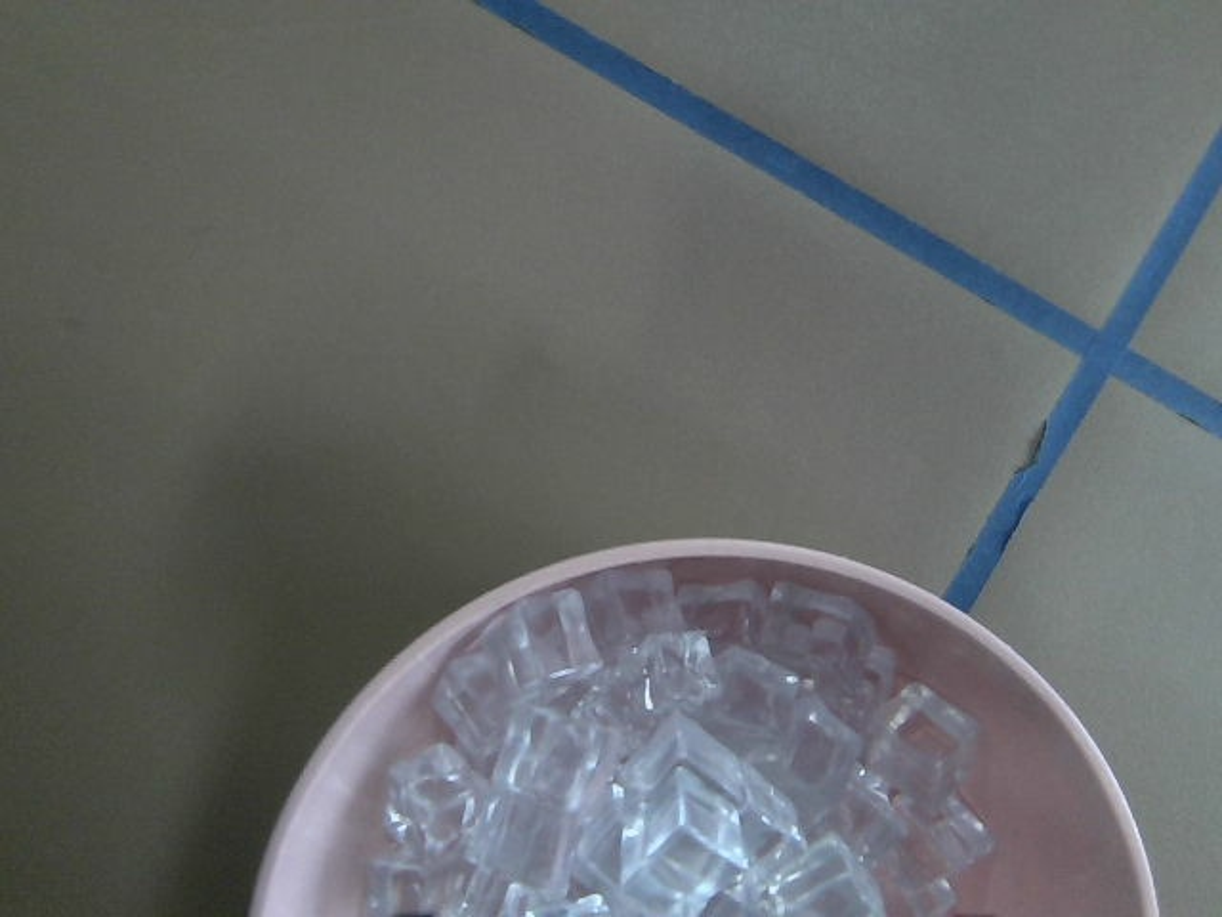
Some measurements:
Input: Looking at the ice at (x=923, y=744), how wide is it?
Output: about 0.03 m
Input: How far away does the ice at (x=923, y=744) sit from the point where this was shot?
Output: about 0.24 m
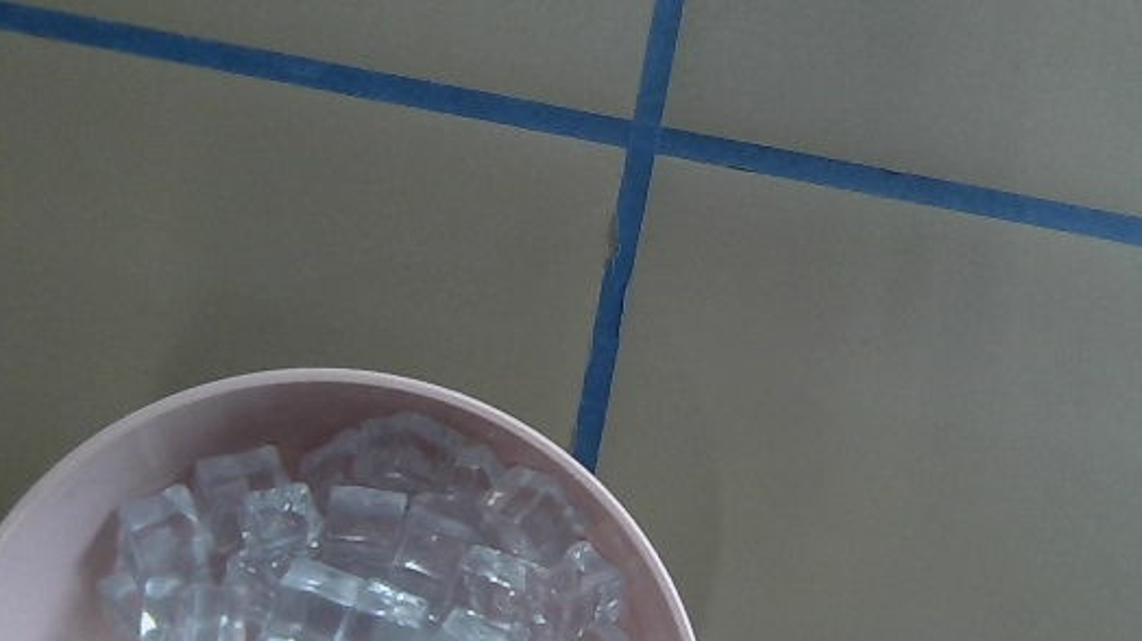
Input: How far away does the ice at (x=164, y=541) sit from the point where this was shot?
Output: about 0.30 m
